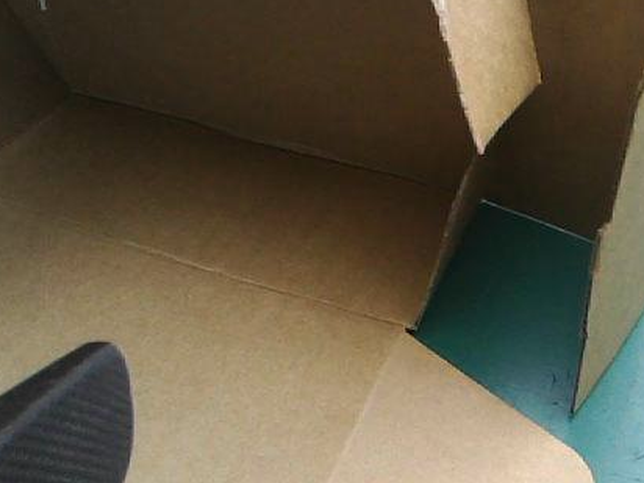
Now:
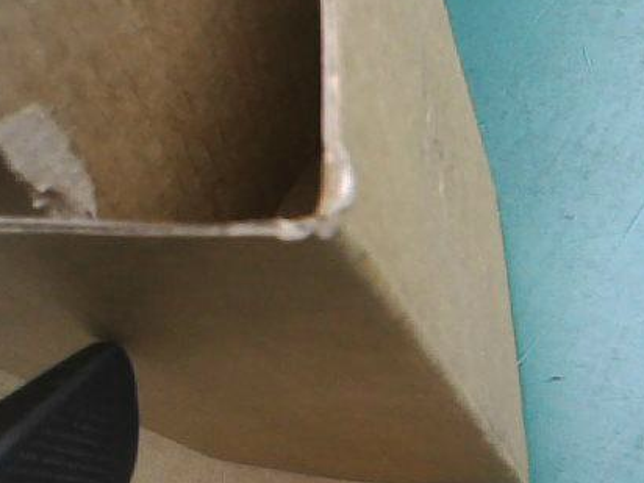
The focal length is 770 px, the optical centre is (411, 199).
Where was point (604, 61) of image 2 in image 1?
hidden
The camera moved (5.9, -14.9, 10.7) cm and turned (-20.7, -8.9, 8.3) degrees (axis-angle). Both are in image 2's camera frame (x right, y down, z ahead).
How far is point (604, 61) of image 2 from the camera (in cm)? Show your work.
Same point in image 1: hidden, so can't triangulate
Depth ≈ 28.9 cm
